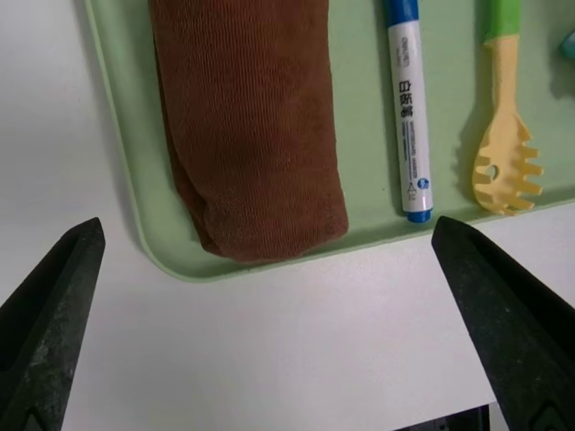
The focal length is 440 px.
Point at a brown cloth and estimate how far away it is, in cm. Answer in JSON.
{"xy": [243, 52], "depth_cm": 17.6}
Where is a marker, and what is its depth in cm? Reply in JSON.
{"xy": [403, 29], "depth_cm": 22.5}
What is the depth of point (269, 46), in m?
0.18
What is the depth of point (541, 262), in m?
0.29
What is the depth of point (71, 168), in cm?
23.0
